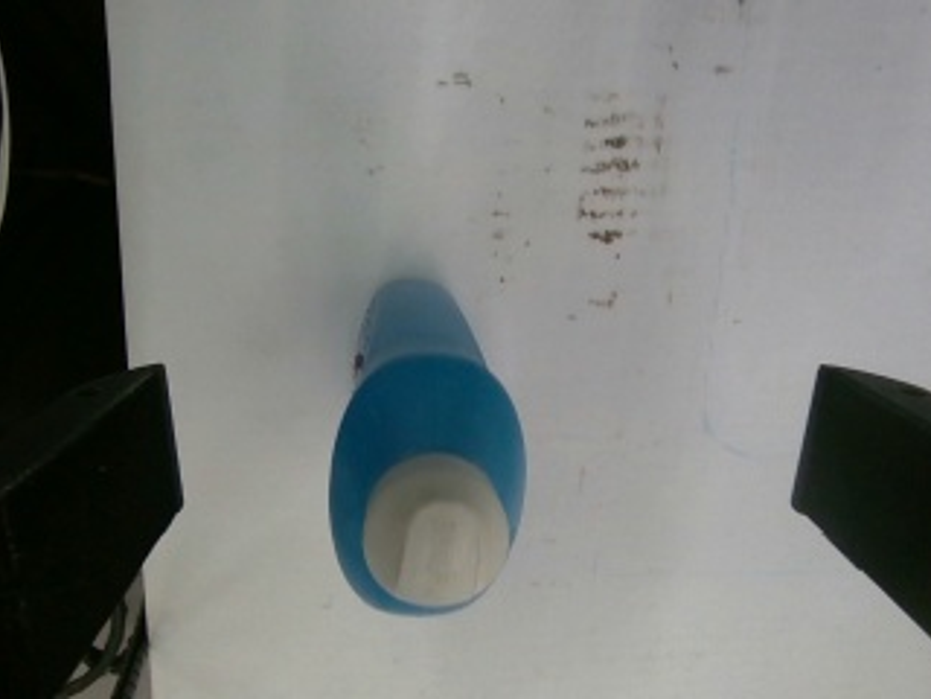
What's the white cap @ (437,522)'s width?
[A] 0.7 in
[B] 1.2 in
B

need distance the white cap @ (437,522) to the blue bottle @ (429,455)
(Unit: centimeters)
2.0 cm

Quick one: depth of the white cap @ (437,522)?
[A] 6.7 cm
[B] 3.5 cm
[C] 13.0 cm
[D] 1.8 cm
C

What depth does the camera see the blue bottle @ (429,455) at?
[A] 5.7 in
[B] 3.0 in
A

